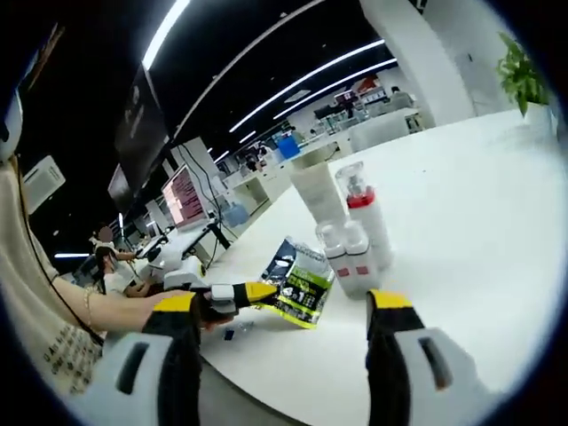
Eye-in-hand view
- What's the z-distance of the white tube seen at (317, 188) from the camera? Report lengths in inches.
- Estimated at 9.8 in.
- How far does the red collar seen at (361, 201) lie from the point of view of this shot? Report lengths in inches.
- Maybe 8.7 in.
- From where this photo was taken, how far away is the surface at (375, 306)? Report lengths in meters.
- The camera is 0.086 m from the surface at (375, 306).
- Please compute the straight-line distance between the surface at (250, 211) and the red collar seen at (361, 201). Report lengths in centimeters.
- My estimate is 385.7 cm.
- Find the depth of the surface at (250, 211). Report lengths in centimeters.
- 399.7 cm, roughly.
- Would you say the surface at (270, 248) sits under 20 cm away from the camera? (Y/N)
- N
